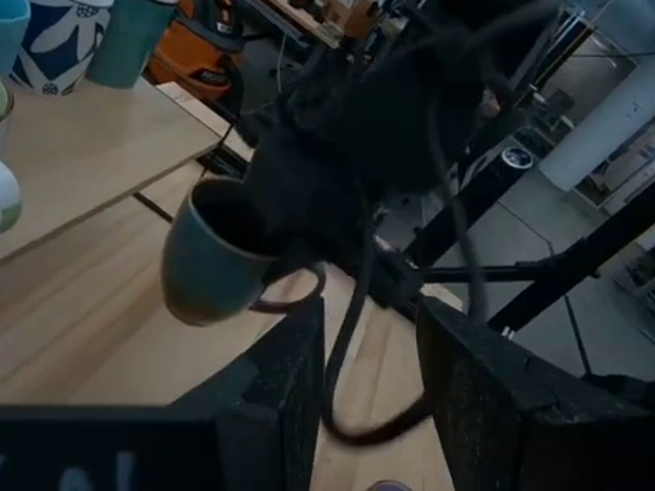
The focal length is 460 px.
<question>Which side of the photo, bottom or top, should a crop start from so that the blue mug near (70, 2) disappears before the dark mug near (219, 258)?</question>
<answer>Top.</answer>
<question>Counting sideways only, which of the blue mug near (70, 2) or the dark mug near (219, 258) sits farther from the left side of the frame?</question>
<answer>The dark mug.</answer>
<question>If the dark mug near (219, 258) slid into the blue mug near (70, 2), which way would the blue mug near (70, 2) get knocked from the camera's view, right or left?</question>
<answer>Left.</answer>
